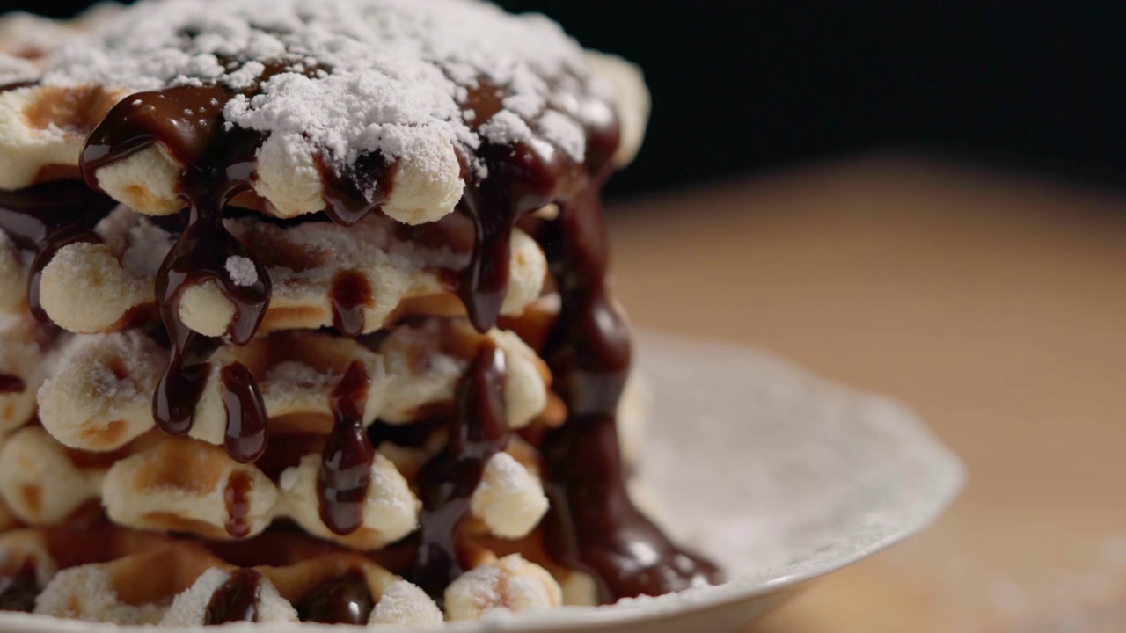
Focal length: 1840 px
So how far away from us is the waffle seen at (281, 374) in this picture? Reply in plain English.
The depth of the waffle seen at (281, 374) is 13.0 inches.
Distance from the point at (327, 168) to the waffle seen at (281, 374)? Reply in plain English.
Measured in 3D, the distance from the waffle seen at (281, 374) to the point at (327, 168) is 1.7 inches.
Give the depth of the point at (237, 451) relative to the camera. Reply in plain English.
In this image, the depth of the point at (237, 451) is roughly 12.6 inches.
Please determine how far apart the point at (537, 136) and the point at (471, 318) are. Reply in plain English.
The real-world distance between the point at (537, 136) and the point at (471, 318) is approximately 1.4 inches.
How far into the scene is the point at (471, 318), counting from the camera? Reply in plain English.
The camera is separated from the point at (471, 318) by 13.2 inches.
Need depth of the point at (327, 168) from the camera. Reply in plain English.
The point at (327, 168) appears at a camera distance of 12.2 inches.
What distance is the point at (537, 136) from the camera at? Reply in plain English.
Looking through the camera, the point at (537, 136) is about 13.3 inches away.
